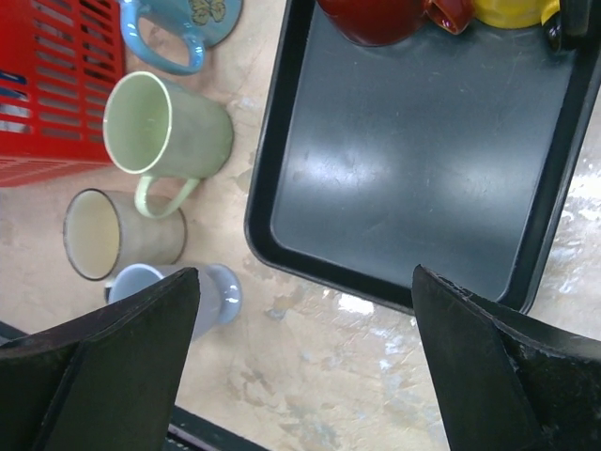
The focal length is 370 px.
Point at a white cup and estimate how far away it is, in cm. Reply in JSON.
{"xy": [107, 237], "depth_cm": 38.3}
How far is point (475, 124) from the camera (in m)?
0.277
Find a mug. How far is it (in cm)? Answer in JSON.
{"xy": [148, 105], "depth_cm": 35.3}
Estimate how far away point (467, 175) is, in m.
0.280
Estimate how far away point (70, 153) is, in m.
0.373
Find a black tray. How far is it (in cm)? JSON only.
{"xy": [426, 149], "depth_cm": 29.3}
